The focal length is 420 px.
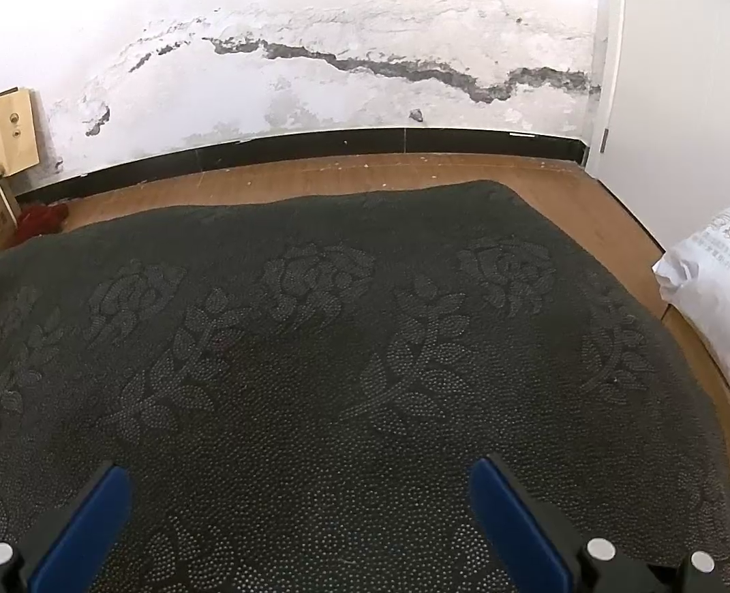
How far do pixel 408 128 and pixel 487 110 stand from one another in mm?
330

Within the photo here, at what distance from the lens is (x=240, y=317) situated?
0.997 ft

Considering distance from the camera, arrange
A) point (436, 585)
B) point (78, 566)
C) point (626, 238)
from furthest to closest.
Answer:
point (626, 238), point (436, 585), point (78, 566)

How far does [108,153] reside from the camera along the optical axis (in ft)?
4.538

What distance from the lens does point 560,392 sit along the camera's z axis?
10.11 inches

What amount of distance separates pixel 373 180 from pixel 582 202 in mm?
778

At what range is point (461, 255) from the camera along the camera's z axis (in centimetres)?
36.4

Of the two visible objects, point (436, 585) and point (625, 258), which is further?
point (625, 258)

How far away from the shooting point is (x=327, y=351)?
28.1 cm

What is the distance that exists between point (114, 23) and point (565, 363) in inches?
64.35

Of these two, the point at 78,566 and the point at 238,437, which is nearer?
the point at 78,566

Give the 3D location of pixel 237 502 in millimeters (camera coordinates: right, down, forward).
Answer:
(-67, 111, 200)

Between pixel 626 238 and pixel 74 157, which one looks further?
pixel 74 157

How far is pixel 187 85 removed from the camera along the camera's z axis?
1288mm

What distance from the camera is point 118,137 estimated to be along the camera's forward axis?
135.0 centimetres

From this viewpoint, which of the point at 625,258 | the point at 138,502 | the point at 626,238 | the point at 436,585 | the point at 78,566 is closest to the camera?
the point at 78,566

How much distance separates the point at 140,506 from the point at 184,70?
59.08 inches

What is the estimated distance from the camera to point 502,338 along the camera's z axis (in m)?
0.292

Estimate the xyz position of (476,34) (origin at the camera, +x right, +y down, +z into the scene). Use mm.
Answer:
(442, -971, 1292)

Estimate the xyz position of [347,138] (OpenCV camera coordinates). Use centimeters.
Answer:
(-5.2, -60.5, 152.0)

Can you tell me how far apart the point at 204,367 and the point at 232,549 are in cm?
13.0

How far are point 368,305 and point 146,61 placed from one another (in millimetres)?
1450

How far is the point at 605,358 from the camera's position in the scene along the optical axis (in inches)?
10.99
